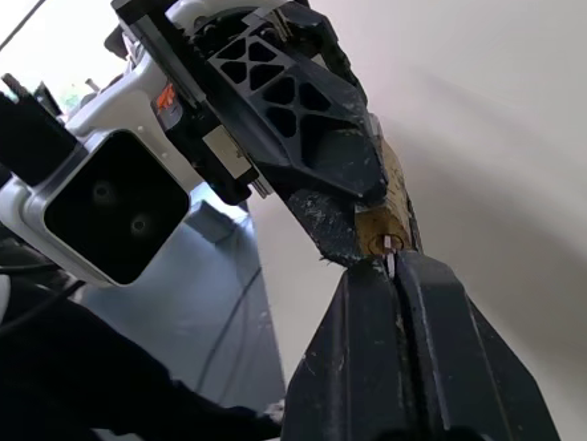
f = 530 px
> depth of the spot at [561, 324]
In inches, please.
approximately 7.7in
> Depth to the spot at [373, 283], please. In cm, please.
approximately 7.7cm
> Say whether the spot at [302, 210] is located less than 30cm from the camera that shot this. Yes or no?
yes
